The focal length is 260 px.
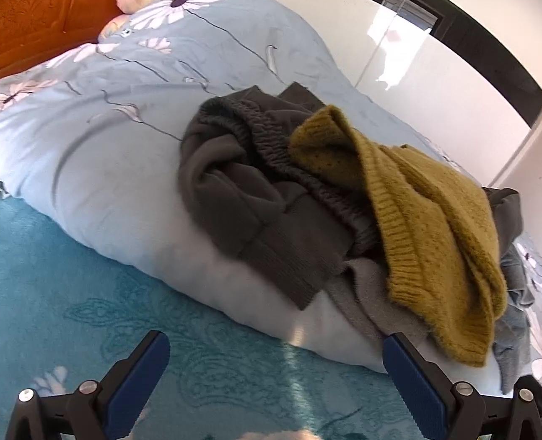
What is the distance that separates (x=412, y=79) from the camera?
1062 mm

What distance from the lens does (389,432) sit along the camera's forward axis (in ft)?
0.45

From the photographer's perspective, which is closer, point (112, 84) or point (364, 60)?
point (112, 84)

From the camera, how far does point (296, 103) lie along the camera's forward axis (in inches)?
14.21

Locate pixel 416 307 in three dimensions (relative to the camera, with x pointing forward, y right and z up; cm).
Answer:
(16.1, 10.8, -6.1)

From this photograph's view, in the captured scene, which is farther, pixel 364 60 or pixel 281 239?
pixel 364 60

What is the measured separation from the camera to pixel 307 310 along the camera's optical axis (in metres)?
0.17

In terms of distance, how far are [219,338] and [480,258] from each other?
248 mm

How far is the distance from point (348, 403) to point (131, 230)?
0.21m

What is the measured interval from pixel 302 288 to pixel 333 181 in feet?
0.34

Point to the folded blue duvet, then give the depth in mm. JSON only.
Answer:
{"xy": [110, 159], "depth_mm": 184}

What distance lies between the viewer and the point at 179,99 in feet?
1.02

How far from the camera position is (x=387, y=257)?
0.591 feet

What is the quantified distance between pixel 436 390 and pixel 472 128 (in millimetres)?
1625

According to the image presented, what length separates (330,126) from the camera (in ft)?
0.63

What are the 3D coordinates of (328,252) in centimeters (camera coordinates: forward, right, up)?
(17.0, 3.9, -2.1)

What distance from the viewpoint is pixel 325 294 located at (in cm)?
16.7

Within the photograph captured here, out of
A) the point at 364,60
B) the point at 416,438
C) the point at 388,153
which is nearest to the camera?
the point at 416,438
